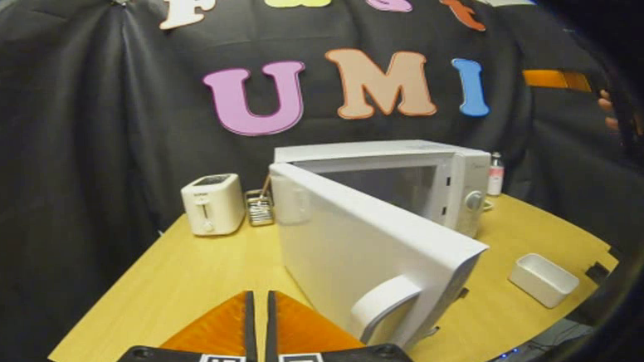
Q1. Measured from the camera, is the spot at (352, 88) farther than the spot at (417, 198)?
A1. Yep.

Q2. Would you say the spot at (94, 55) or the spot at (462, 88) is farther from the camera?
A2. spot at (462, 88)

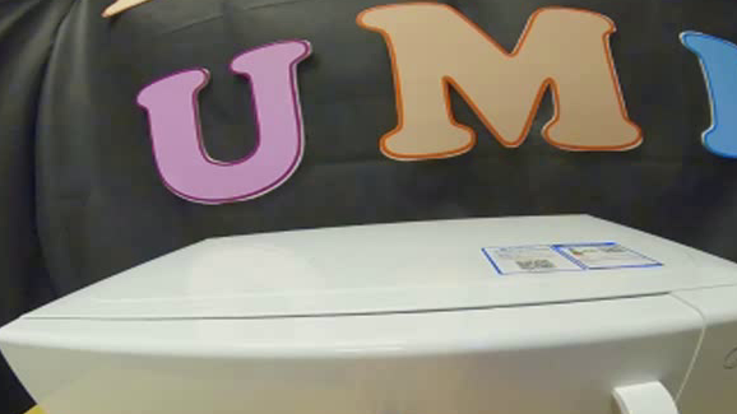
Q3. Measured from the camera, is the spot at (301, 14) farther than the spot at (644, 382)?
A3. Yep.

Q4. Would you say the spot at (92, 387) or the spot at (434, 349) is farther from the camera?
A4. spot at (92, 387)

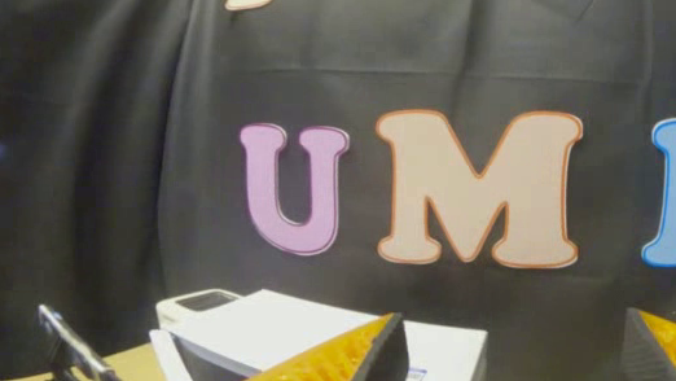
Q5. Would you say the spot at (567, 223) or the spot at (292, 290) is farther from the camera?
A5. spot at (292, 290)

